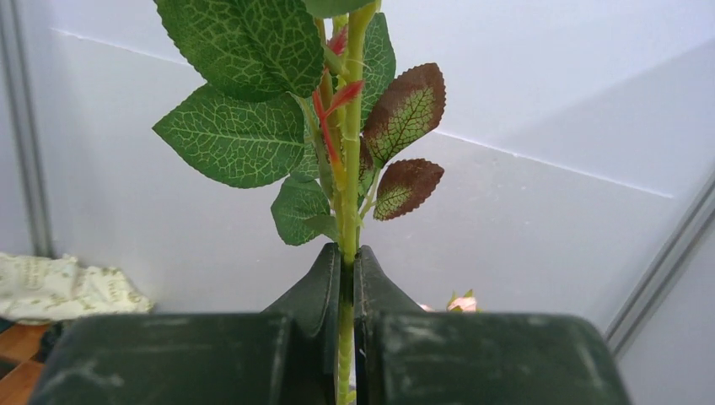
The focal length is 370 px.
1. Camera distance of the spot at pixel (314, 181)?
Options: 76 mm | 149 mm
149 mm
2. Camera distance of the spot at pixel (278, 83)?
Options: 24 mm | 48 mm | 93 mm | 183 mm
93 mm
3. Camera distance of the spot at pixel (484, 279)?
Options: 1112 mm | 692 mm
692 mm
4. Camera distance of the spot at pixel (556, 267)?
Options: 1012 mm | 432 mm | 661 mm
661 mm
5. Camera distance of the spot at pixel (418, 302)?
Options: 732 mm | 1161 mm | 462 mm | 1842 mm
732 mm
6. Camera distance of the spot at pixel (479, 25)?
Options: 861 mm | 338 mm | 539 mm | 1374 mm
539 mm
